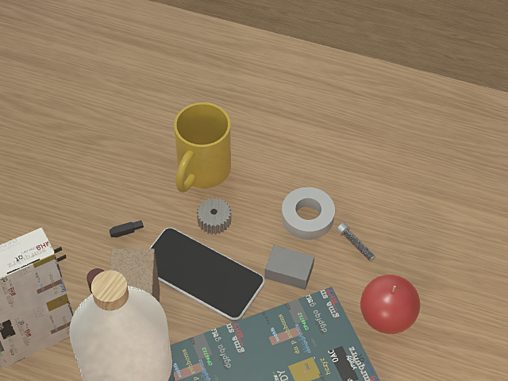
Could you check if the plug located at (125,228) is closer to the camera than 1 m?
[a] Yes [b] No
b
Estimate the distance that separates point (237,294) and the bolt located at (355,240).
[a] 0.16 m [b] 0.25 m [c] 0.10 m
a
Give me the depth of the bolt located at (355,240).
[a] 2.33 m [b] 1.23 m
b
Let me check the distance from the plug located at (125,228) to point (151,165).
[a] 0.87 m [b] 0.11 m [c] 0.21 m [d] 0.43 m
b
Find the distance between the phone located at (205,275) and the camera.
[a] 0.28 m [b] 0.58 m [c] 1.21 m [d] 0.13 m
c
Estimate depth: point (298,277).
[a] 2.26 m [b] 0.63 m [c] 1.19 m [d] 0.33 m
c
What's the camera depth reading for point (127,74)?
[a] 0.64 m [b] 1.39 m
b
